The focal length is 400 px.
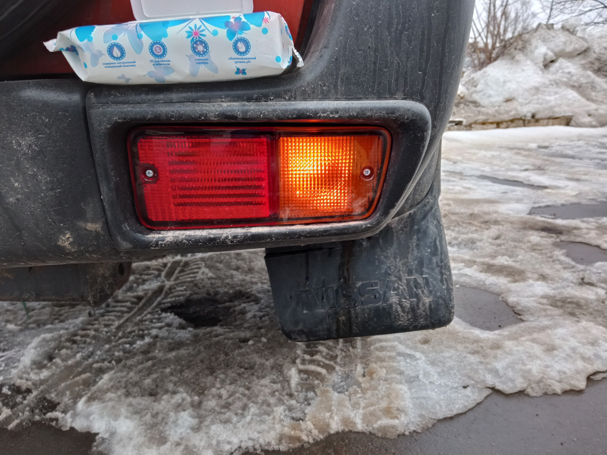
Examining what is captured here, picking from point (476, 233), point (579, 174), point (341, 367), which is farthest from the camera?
point (579, 174)

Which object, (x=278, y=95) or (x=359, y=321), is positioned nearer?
(x=278, y=95)

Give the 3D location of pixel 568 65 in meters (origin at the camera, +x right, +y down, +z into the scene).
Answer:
(8.00, -4.88, 12.13)

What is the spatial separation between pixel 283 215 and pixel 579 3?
19.2 meters

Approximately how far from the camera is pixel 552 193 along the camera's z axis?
12.5 ft

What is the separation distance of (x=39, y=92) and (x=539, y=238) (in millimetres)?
2799

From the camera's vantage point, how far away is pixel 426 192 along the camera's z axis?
4.18ft

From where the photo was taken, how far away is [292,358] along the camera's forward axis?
1.49m

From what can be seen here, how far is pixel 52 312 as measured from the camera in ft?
5.97

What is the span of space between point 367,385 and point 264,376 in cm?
35

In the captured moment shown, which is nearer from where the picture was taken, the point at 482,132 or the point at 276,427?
the point at 276,427

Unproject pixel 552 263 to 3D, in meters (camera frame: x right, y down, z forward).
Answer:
(1.38, 0.20, 2.24)

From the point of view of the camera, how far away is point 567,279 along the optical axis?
2.05 m

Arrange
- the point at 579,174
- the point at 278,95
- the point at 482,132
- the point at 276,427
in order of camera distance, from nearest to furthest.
the point at 278,95 < the point at 276,427 < the point at 579,174 < the point at 482,132

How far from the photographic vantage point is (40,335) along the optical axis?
1.64m

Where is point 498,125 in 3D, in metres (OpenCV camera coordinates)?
(5.15, -2.69, 10.64)

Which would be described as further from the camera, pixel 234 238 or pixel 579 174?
pixel 579 174

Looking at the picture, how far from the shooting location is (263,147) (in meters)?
0.85

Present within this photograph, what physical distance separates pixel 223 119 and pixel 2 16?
0.41 meters

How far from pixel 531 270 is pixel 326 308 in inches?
57.8

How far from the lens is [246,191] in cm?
89

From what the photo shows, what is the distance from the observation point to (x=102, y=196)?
850 millimetres

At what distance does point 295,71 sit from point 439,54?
11.8 inches
